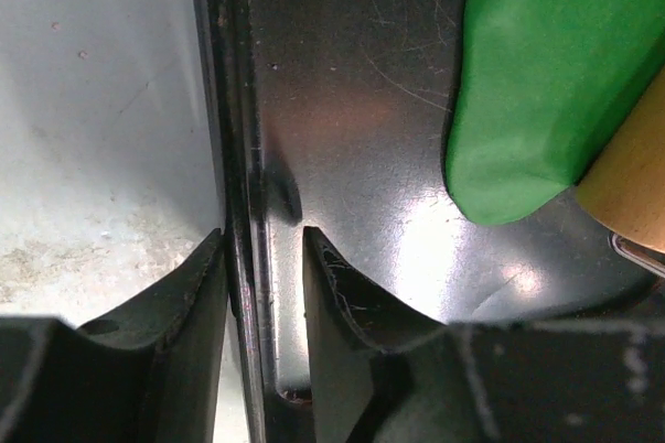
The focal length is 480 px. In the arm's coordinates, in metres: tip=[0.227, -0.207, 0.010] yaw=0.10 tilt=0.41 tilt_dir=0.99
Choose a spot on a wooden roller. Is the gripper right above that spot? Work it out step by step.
Wooden roller: pixel (656, 190)
Going straight down, the gripper lands at: (262, 231)
Offset right in the picture: about 0.125 m
Offset up in the picture: about 0.011 m
Picture right, in the arm's axes = (cos(yaw), sin(yaw)) = (cos(0.10), sin(0.10)) = (0.995, 0.100)
Picture up, in the arm's axes = (-sin(yaw), cos(yaw)) = (-0.100, 0.995)
Move = offset right * picture right + offset up * picture up = 0.125 * (0.995, 0.100) + 0.011 * (-0.100, 0.995) = (0.123, 0.023) m
Goal = tip + move = (0.227, -0.207) + (0.123, 0.023) = (0.350, -0.184) m
Length of the move = sqrt(0.123^2 + 0.023^2) = 0.125 m
Lined up (within 0.02 m)? 0.125 >= 0.02, so no
